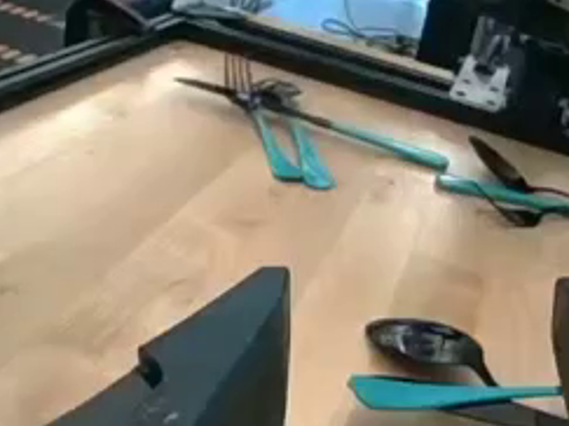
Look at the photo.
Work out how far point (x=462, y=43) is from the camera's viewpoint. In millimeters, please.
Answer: 1271 millimeters
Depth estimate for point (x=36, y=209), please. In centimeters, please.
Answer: 43.7 centimeters
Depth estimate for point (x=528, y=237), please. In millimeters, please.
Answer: 527 millimeters
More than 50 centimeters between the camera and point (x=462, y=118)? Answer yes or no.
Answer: yes
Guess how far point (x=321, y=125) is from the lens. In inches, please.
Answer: 24.9 inches
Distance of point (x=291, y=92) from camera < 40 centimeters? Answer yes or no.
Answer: no
